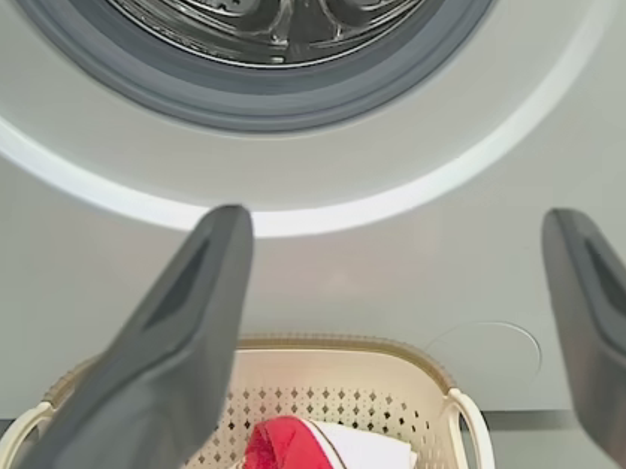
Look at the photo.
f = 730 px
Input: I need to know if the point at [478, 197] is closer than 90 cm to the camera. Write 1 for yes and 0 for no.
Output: 1
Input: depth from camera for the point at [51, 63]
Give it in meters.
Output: Approximately 0.496 m
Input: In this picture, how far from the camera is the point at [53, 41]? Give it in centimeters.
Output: Approximately 48.6 cm
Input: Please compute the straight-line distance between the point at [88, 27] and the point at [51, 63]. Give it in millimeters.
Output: Approximately 37 mm
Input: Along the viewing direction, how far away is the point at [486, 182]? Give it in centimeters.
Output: Approximately 52.6 cm
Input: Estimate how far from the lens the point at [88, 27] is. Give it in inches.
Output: Approximately 18.9 in
